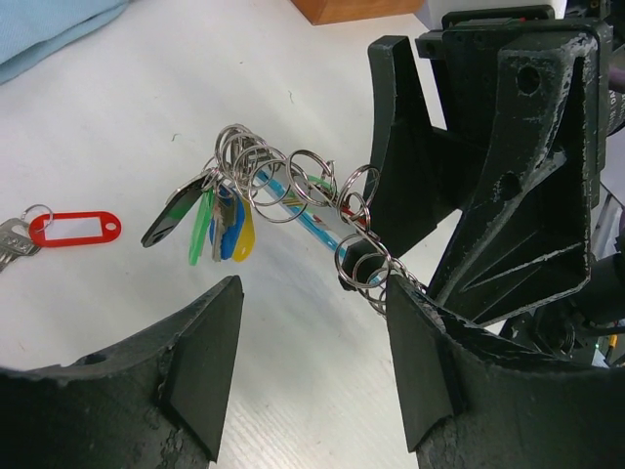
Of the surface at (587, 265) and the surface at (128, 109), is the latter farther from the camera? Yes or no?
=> Yes.
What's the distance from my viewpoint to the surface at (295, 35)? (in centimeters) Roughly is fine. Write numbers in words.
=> Forty-four centimetres.
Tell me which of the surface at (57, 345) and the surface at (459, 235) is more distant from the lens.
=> The surface at (57, 345).
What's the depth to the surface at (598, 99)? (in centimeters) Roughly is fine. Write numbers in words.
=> Eleven centimetres.
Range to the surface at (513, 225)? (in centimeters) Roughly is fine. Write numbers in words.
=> Fourteen centimetres.
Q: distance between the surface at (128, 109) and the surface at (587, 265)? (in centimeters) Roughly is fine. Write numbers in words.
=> Thirty-one centimetres.
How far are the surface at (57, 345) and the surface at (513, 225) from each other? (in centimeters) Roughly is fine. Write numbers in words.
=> Twenty-three centimetres.
